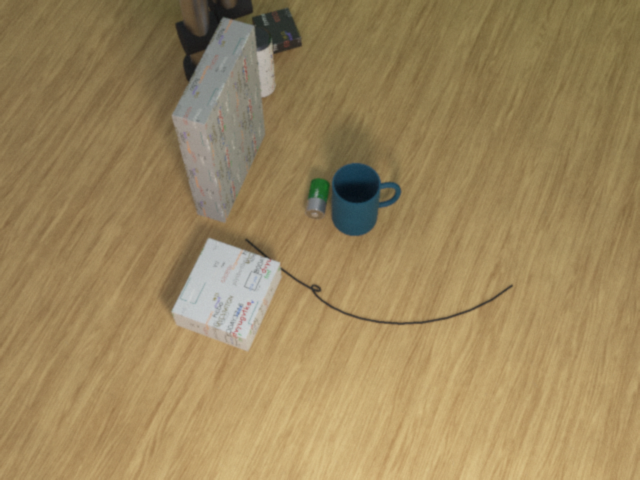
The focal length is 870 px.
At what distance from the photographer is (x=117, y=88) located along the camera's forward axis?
157.3cm

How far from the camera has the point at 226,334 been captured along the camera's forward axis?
1.30m

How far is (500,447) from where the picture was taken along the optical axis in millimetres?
1267

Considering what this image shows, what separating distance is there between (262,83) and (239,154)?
18.3cm

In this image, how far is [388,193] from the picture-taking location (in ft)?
4.82

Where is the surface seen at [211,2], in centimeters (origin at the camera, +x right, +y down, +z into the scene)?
(-18.7, -41.0, 149.8)

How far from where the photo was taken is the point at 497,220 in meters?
1.44

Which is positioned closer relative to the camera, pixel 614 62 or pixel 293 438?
pixel 293 438

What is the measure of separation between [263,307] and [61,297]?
327mm

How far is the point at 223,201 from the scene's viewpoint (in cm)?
139.6

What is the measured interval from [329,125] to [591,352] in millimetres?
584

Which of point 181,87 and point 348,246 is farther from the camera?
point 181,87

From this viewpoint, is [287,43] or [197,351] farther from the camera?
[287,43]

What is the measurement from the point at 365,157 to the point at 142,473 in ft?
2.09

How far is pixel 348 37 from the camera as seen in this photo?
162.7 cm

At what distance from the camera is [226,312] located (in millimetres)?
1308

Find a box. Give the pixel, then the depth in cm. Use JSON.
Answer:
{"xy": [227, 294], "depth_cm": 132.2}

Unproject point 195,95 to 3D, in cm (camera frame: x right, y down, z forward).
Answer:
(-17.5, -20.3, 121.8)
